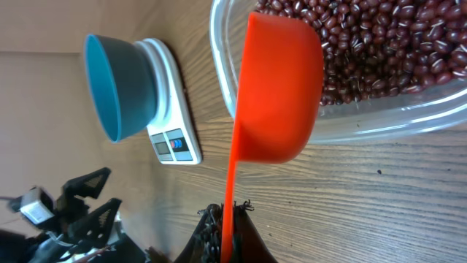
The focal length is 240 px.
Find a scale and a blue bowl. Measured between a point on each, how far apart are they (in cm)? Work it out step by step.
Scale: at (171, 131), depth ≈ 39.5 cm
Blue bowl: at (122, 88), depth ≈ 30.8 cm
Difference in the image plane ≈ 7.1 cm
Depth difference = 39.5 - 30.8 = 8.7 cm
Total distance = √(difference in the image plane² + depth difference²) = √(7.1² + 8.7²) = 11.2 cm
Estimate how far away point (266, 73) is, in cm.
9.3
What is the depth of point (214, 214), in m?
0.082
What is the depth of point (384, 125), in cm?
10.5
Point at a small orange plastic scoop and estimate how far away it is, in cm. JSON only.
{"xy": [281, 70], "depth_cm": 9.4}
